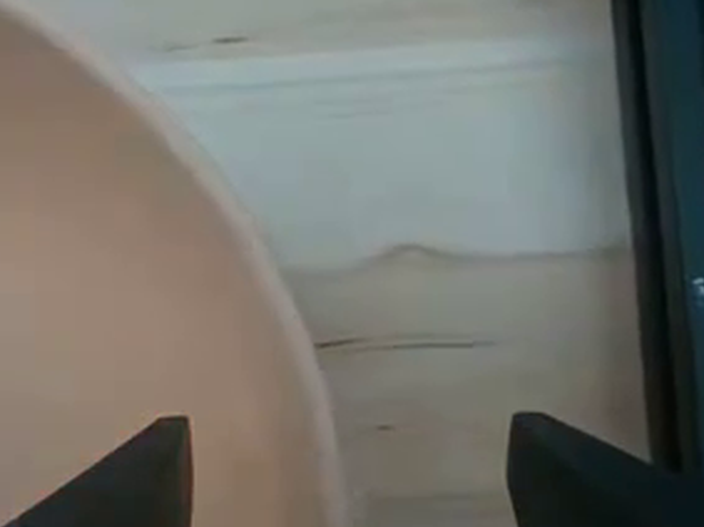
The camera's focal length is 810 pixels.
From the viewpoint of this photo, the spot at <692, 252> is 142 millimetres away.
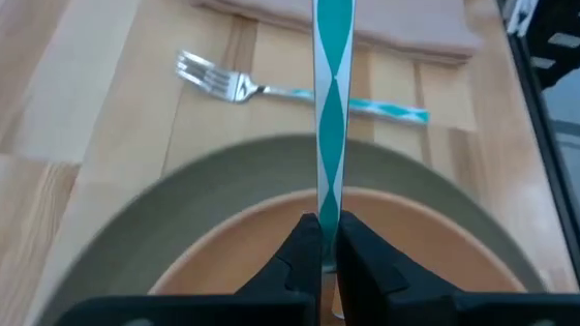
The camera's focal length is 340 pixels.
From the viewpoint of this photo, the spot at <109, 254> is 147 millimetres away.
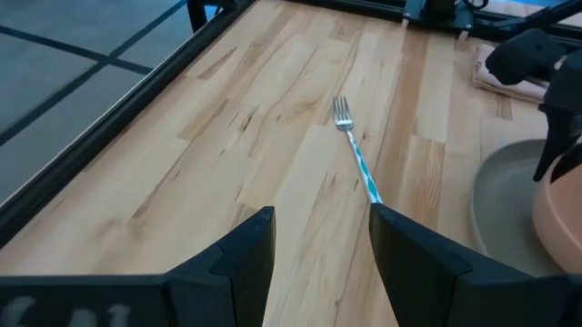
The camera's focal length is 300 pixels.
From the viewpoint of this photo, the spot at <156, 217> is 311 millimetres away.
